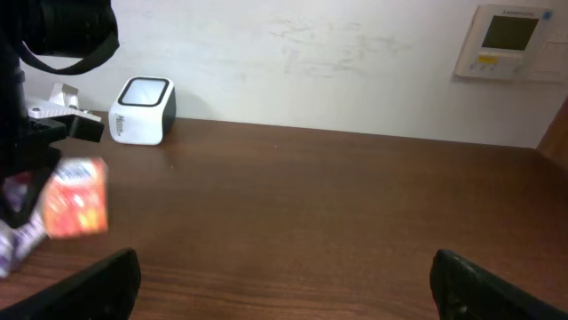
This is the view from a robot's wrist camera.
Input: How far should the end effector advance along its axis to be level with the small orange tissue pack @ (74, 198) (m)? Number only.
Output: 0.180
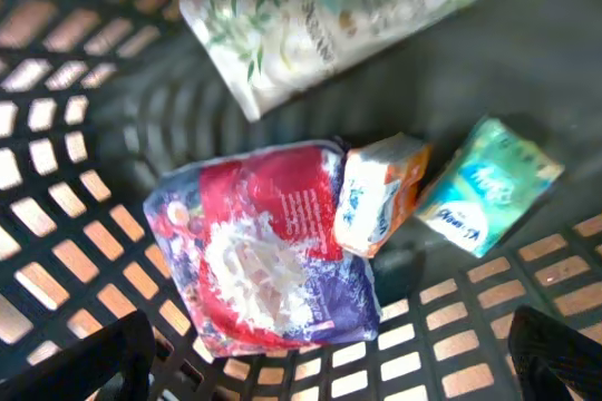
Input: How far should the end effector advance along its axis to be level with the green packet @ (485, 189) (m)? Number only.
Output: 0.121
